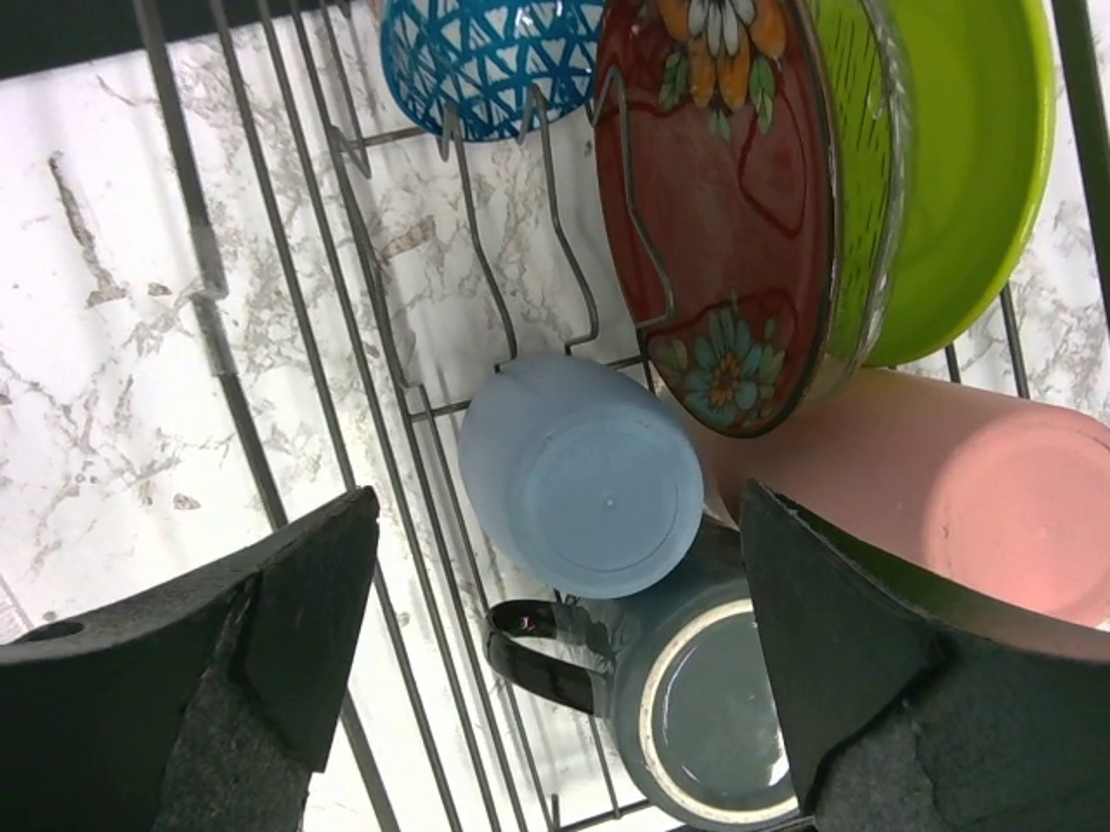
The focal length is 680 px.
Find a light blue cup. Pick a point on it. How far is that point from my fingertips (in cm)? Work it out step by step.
Where the fingertips would meet: at (557, 503), depth ≈ 14.9 cm
Light blue cup: at (580, 468), depth ≈ 17.4 cm
Ahead = object depth - fingertip depth = 17.4 - 14.9 = 2.5 cm
Right of the fingertips ≈ 0.6 cm
Down from the fingertips ≈ -0.6 cm
Distance = √(ahead² + right² + down²) = √(2.5² + 0.6² + (-0.6)²) = 2.6 cm
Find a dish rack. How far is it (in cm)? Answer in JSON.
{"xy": [507, 775], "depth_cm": 31.2}
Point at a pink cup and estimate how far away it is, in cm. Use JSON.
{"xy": [980, 486], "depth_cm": 16.0}
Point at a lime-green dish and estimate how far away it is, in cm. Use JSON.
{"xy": [980, 52], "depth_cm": 16.8}
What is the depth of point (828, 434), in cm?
20.6
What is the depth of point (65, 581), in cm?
28.5
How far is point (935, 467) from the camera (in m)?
0.164
